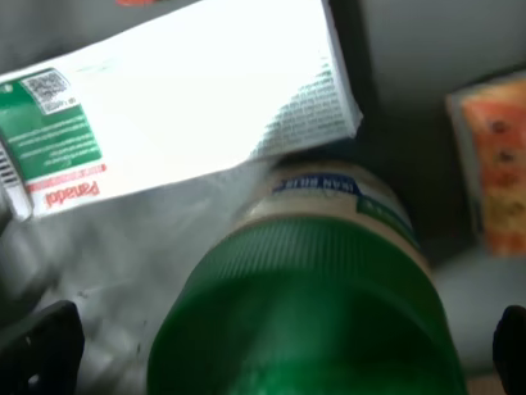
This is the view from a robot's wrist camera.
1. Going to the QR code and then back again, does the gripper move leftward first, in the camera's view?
yes
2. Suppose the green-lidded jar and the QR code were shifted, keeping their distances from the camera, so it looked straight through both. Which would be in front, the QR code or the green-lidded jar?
the green-lidded jar
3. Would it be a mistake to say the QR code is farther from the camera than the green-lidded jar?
no
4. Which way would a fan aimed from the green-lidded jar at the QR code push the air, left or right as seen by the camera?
left
